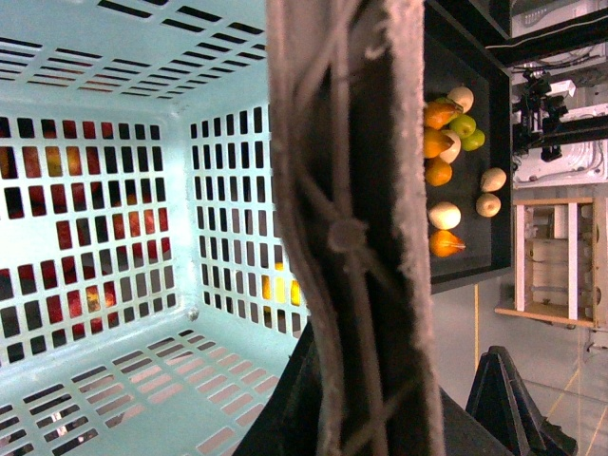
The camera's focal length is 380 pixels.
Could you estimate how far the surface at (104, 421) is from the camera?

About 24.2 cm.

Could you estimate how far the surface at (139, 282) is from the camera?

About 32.4 cm.

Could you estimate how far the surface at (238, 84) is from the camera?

About 27.8 cm.

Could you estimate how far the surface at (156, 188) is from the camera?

About 32.5 cm.

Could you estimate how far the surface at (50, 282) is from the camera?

About 27.6 cm.

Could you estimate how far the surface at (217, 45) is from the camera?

About 21.1 cm.

